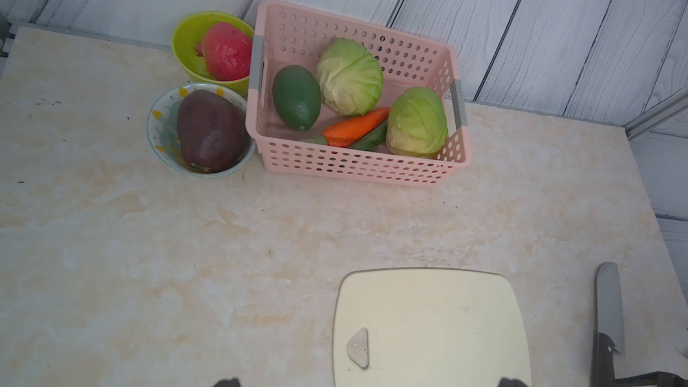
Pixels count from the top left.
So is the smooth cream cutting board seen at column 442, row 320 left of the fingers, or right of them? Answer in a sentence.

From the hand's current position, the smooth cream cutting board seen at column 442, row 320 is to the right.

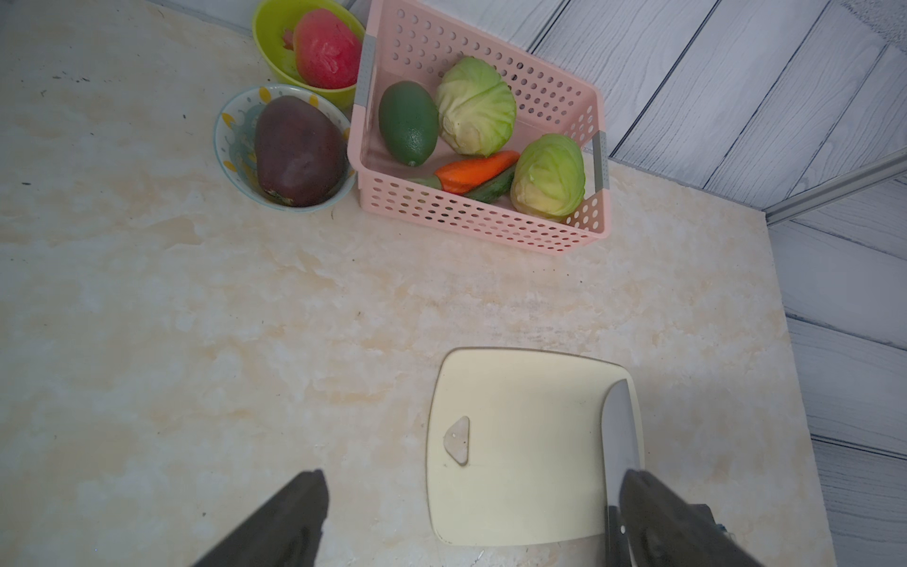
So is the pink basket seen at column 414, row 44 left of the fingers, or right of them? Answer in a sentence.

From the hand's current position, the pink basket seen at column 414, row 44 is to the left.

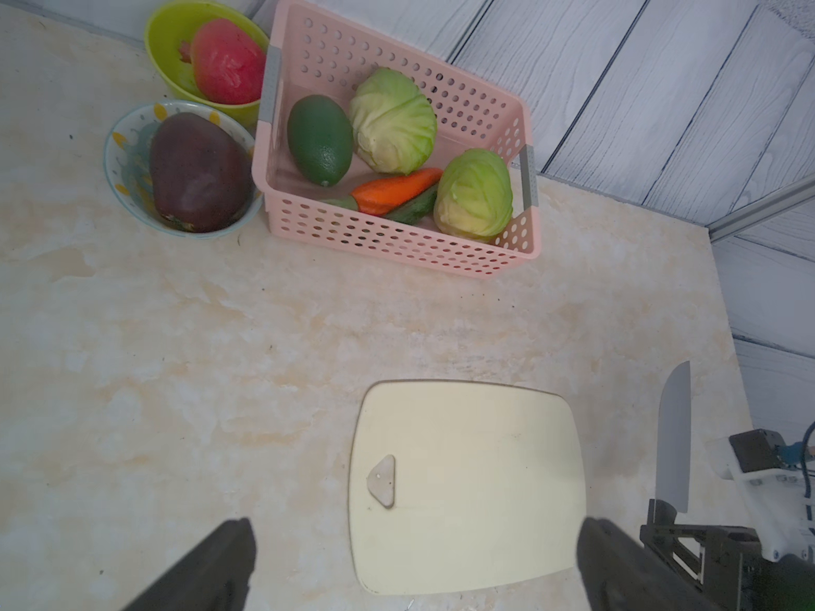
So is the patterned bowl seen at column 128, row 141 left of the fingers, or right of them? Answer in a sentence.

From the hand's current position, the patterned bowl seen at column 128, row 141 is to the left.

